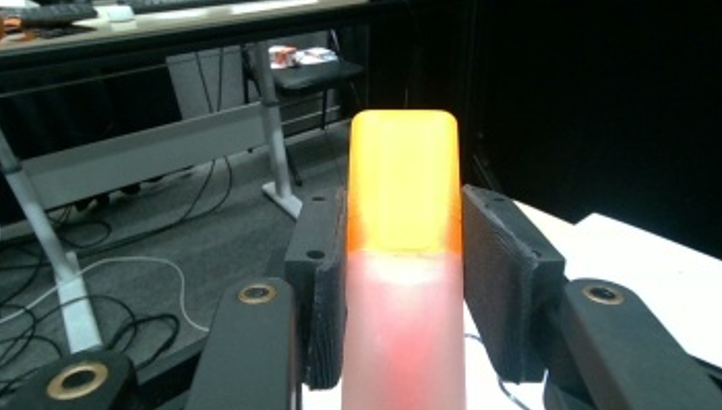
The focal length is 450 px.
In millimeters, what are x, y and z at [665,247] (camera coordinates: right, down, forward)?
(249, 35, 357)

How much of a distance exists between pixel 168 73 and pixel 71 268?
81.3 centimetres

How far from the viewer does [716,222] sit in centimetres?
77.6

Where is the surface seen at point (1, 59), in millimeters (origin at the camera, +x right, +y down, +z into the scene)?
(-515, -208, 660)

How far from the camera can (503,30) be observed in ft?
3.545

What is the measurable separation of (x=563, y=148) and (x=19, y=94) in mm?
1577

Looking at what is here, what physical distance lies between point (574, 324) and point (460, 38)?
110.3 cm

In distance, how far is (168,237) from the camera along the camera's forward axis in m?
1.587

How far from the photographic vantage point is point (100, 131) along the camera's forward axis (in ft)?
5.310

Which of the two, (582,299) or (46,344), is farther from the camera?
(46,344)

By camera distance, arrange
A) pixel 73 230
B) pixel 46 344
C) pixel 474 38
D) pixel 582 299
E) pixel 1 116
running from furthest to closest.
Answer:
1. pixel 73 230
2. pixel 1 116
3. pixel 46 344
4. pixel 474 38
5. pixel 582 299

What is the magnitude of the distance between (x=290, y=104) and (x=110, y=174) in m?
1.117

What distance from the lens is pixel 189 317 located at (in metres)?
1.239

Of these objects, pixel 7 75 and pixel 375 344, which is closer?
pixel 375 344

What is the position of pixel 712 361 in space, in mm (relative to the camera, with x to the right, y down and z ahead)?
(212, 94, 259)

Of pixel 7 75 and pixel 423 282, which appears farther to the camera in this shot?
pixel 7 75

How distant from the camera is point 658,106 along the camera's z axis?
2.647ft

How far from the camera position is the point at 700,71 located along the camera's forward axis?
736 mm

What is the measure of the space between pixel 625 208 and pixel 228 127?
1.227 meters

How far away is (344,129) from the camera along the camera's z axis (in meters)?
2.458

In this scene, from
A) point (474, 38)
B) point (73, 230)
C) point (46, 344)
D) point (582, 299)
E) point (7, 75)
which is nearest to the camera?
point (582, 299)

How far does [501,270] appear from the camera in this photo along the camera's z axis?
0.264 feet

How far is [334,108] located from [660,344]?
2525mm
